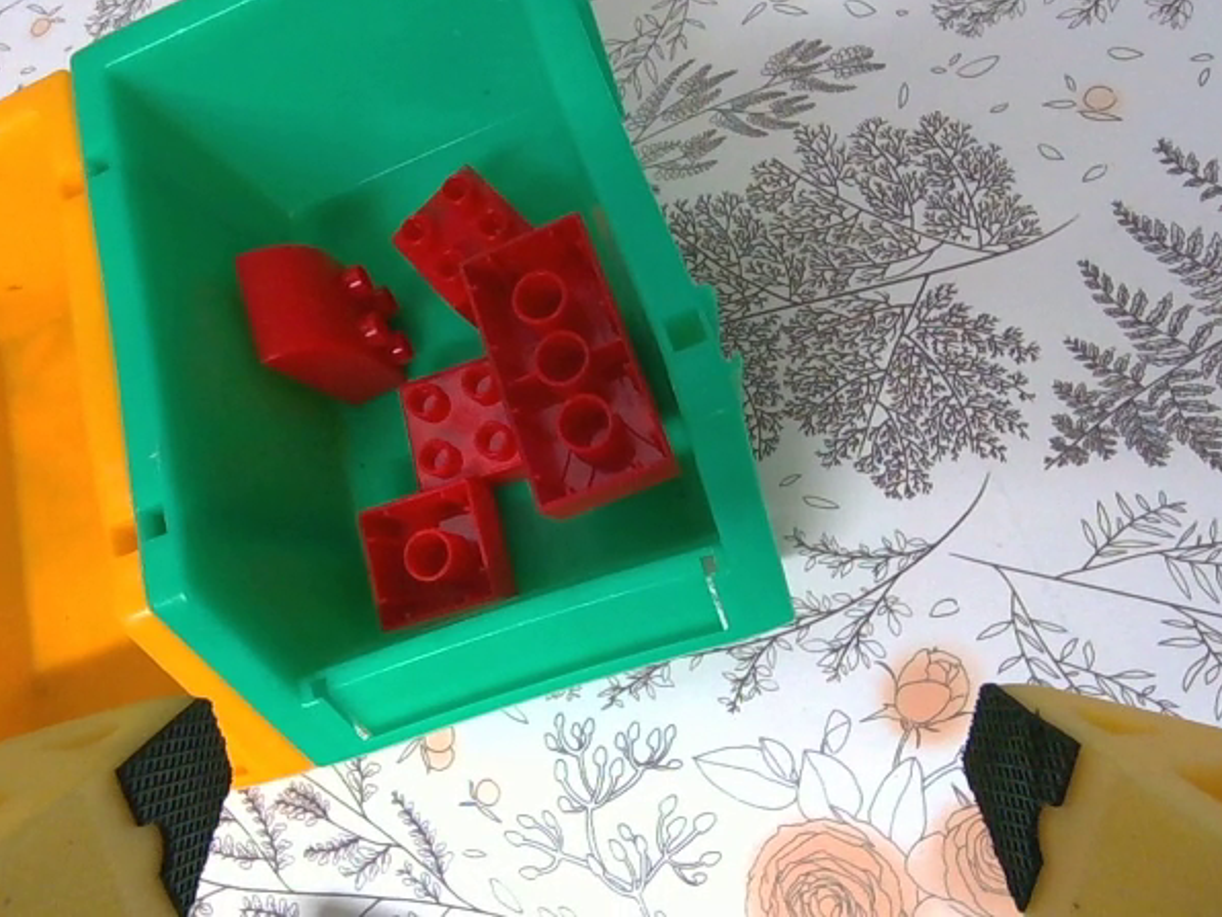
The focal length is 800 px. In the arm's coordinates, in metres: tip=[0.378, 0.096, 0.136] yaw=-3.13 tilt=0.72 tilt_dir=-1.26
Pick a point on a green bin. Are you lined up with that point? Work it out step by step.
Green bin: at (171, 241)
Going straight down, the gripper lands at: (711, 670)
Error right in the picture ≈ -0.117 m
Error up in the picture ≈ 0.104 m
Picture right, in the arm's axes = (cos(yaw), sin(yaw)) = (cos(-3.13), sin(-3.13)) = (-1.000, -0.012)
Picture up, in the arm's axes = (-sin(yaw), cos(yaw)) = (0.012, -1.000)
Move = error right × picture right + error up × picture up = -0.117 × (-1.000, -0.012) + 0.104 × (0.012, -1.000) = (0.118, -0.103) m
Goal = tip + move = (0.378, 0.096) + (0.118, -0.103) = (0.496, -0.007) m
Length of the move = √(0.118² + (-0.103)²) = 0.157 m
Lined up (within 0.02 m)? 0.157 ≥ 0.02, so no
